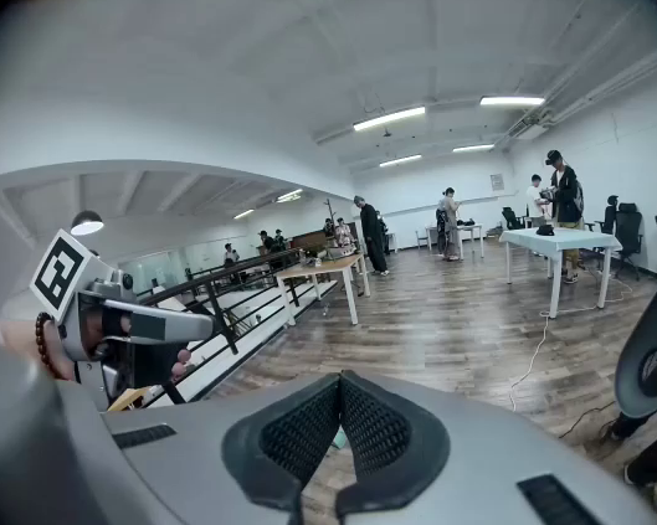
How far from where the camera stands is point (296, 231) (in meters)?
7.00

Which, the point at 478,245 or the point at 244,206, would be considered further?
the point at 244,206

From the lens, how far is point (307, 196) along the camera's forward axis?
6.76m

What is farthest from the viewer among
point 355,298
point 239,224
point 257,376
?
point 239,224

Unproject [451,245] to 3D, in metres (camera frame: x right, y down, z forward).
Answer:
(2.855, -0.449, 3.873)

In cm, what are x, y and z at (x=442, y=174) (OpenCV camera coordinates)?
(391.9, -316.4, 562.9)

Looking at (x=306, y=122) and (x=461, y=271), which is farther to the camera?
(x=306, y=122)

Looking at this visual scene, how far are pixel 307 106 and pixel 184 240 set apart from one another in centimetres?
625.5

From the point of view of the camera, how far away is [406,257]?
17.907 feet

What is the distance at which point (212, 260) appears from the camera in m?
6.92

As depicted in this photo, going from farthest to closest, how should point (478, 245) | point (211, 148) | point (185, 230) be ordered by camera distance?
point (185, 230), point (478, 245), point (211, 148)

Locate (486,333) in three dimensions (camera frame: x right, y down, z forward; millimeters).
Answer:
(1422, 621, 1294)

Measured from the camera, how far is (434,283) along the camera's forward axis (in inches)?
111.57

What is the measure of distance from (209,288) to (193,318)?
1955mm

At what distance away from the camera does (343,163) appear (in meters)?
5.83

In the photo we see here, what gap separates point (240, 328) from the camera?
8.596ft

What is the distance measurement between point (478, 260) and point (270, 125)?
192.24 inches

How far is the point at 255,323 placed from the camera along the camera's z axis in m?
2.74

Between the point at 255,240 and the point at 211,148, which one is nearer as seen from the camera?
the point at 211,148

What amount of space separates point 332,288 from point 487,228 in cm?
606.9

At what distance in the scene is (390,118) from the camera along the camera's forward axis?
2.69 meters

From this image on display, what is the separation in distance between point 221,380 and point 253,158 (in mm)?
2712

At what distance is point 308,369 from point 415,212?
653.0 centimetres
